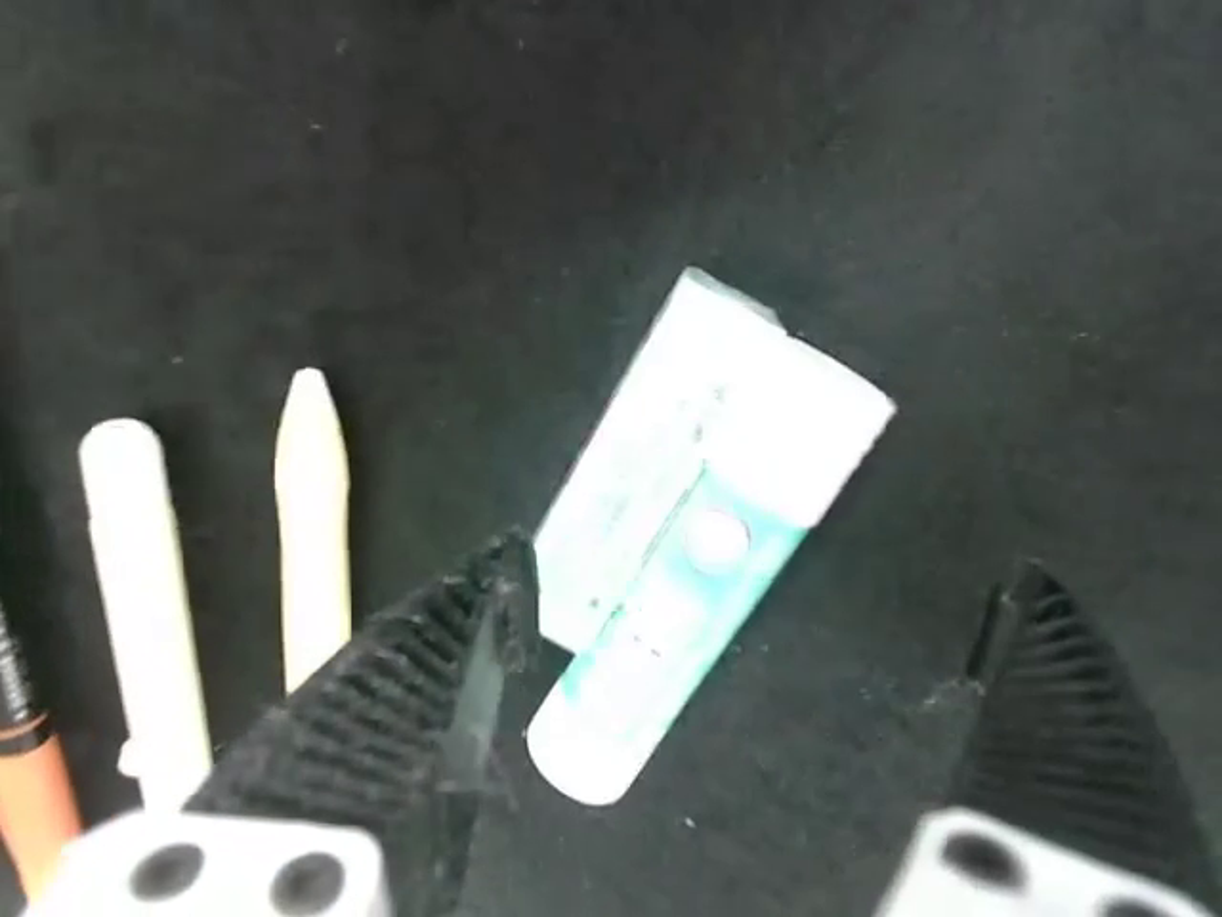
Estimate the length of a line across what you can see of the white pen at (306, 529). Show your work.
Physical size ≈ 1.1 cm
Opposite edges: (280, 530), (347, 529)
Size in pixels = √((347 - 280)² + (530 - 529)²) = 67 px
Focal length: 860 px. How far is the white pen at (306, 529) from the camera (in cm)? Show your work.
Depth = focal length · physical size / size in pixels = 860 · 1.1 / 67 = 14.1 cm
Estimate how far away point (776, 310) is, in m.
0.14
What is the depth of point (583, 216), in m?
0.13
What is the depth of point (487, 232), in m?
0.14
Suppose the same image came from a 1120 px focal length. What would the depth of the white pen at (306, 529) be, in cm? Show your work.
Depth = focal length · physical size / size in pixels = 1120 · 1.1 / 67 = 18.4 cm
